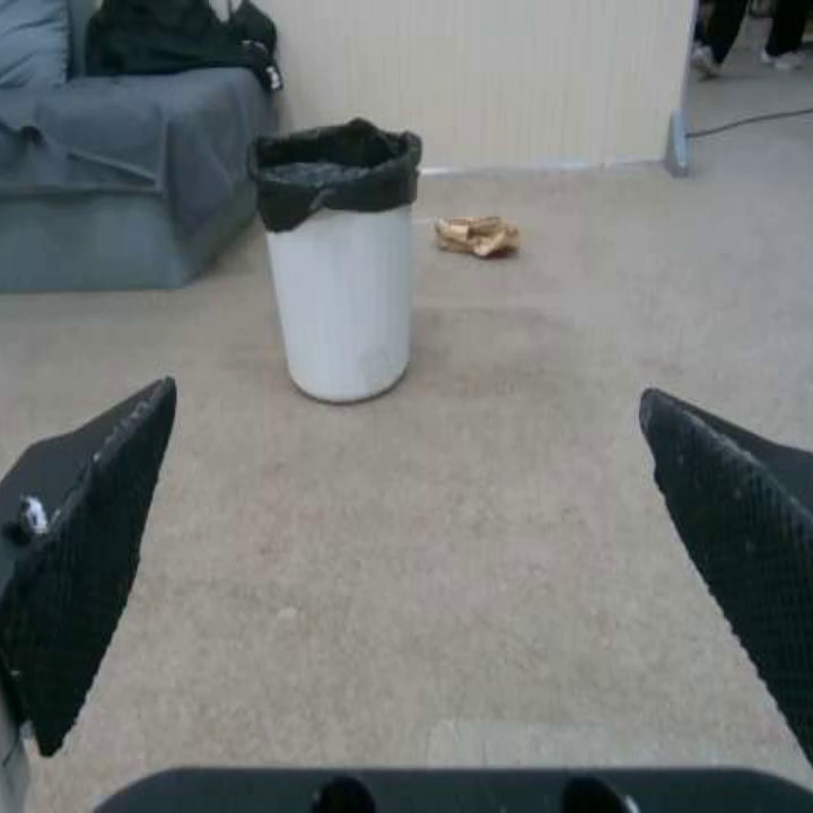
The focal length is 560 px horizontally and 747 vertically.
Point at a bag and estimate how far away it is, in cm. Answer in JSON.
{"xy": [320, 182], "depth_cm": 69.1}
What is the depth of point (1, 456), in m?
0.812
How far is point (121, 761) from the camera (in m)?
0.466
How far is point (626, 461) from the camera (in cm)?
68.8
